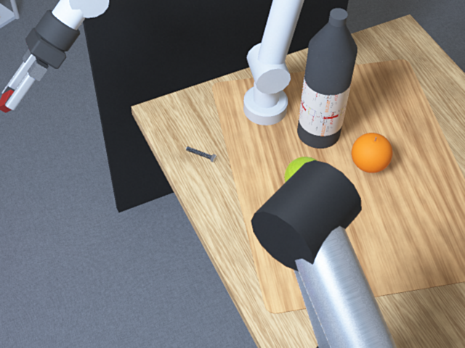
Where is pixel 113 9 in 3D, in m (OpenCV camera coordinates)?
(-0.266, -0.371, 1.687)

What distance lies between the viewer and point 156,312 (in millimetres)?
2080

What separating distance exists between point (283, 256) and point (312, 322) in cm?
15.0

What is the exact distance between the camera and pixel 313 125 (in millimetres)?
1456

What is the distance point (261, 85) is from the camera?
1448mm

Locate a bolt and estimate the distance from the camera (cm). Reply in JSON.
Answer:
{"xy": [202, 154], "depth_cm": 148.1}

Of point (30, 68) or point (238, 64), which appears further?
point (238, 64)

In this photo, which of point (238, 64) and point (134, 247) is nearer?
point (238, 64)

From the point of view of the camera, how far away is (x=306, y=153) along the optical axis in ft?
4.92

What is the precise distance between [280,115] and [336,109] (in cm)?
14.8

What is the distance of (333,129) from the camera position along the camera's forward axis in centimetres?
146.7

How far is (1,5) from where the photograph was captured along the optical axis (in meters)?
2.82

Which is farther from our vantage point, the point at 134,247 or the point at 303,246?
the point at 134,247

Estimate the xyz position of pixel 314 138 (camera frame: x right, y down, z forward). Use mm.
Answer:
(163, -71, 1484)

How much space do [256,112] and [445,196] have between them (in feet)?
1.32

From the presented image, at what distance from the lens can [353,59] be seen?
1.33 meters

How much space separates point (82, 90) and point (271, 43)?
4.359ft

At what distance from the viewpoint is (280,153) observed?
58.95 inches
